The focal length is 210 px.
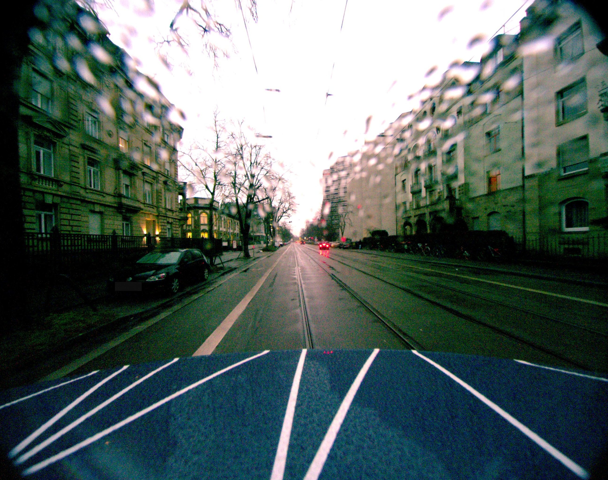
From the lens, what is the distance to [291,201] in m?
48.3

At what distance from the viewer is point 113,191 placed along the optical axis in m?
17.6

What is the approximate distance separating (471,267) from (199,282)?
44.6 feet

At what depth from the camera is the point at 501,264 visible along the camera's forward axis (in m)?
11.3

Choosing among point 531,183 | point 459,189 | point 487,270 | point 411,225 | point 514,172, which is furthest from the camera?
point 411,225

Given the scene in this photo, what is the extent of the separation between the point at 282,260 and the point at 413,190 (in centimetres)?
2219

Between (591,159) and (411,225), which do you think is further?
(411,225)

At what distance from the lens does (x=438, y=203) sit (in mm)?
22236

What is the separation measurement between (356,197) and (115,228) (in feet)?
187

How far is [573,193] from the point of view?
1321cm

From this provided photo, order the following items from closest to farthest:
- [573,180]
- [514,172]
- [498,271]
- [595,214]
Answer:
[498,271]
[595,214]
[573,180]
[514,172]

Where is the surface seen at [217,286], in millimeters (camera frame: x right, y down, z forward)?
(-3567, 1809, 8696)

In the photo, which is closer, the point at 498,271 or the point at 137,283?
the point at 137,283

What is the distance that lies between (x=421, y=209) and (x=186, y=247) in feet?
82.9

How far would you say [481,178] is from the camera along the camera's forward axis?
64.1 ft

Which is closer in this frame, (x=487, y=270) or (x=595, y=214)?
(x=487, y=270)

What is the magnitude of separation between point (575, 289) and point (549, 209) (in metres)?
11.6

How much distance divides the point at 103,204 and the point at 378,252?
26295 millimetres

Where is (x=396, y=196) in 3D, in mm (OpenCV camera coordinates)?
(17552, -8935, 41280)

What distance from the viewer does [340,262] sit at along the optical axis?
16062 millimetres

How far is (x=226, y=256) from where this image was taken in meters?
23.4

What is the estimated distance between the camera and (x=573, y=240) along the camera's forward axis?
13236 mm

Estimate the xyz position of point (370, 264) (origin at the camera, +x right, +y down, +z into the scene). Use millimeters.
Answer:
(4363, 1474, 14337)
